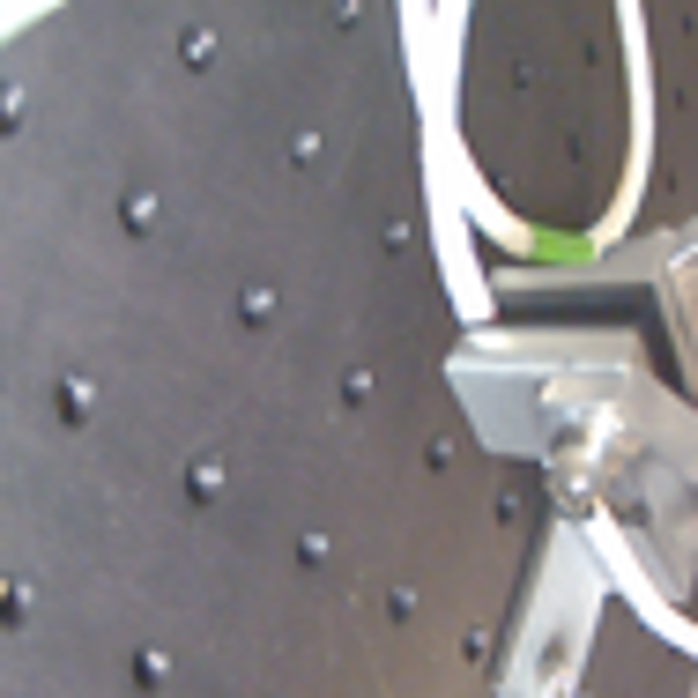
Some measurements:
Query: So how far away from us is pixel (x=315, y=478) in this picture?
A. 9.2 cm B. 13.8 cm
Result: B
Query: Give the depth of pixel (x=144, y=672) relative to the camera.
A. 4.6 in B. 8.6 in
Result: A
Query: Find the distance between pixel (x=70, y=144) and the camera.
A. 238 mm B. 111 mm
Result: B
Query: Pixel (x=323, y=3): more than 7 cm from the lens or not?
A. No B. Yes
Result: B
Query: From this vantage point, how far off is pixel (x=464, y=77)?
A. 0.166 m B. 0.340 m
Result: A
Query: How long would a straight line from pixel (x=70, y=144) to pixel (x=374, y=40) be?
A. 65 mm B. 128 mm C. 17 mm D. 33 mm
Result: A
